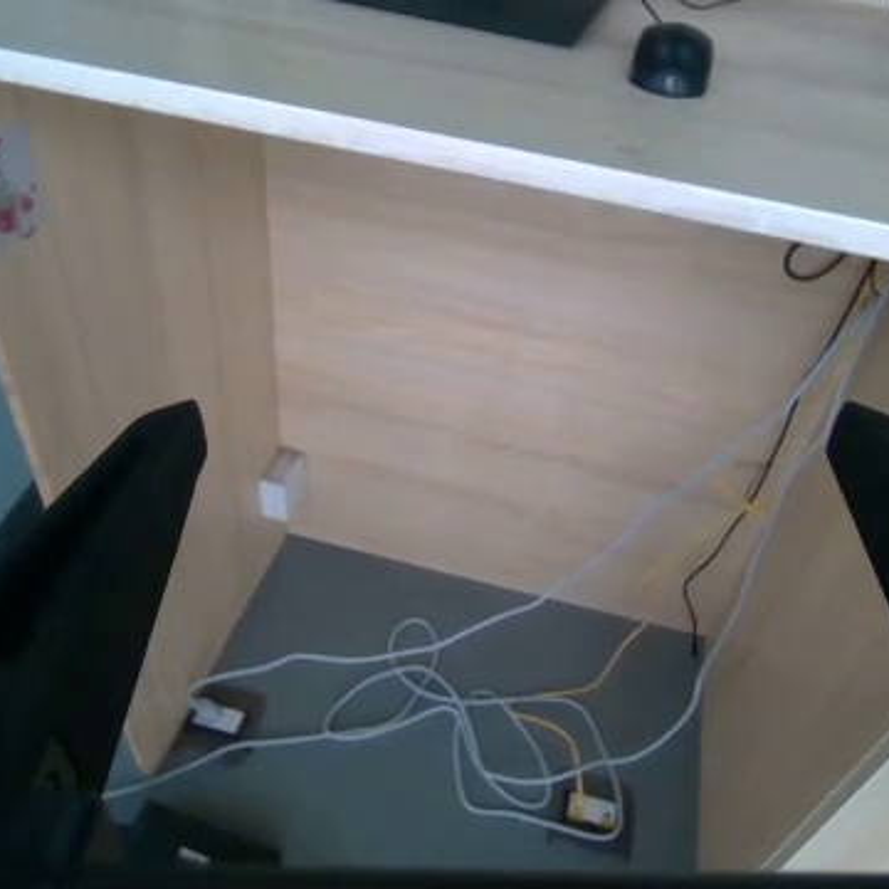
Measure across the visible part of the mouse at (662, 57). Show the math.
True size ≈ 4.4 cm
Opposite edges: (636, 52), (709, 67)
Size in the image = √((709 - 636)² + (67 - 52)²) = 75 px
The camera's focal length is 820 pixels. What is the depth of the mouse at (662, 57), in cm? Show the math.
Distance = focal length · true size / size in the image = 820 · 4.4 / 75 = 48.1 cm
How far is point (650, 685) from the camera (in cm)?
122.8
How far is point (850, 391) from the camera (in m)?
0.921
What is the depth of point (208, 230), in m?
0.838
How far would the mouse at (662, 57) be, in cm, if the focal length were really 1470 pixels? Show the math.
Distance = focal length · true size / size in the image = 1470 · 4.4 / 75 = 86.2 cm
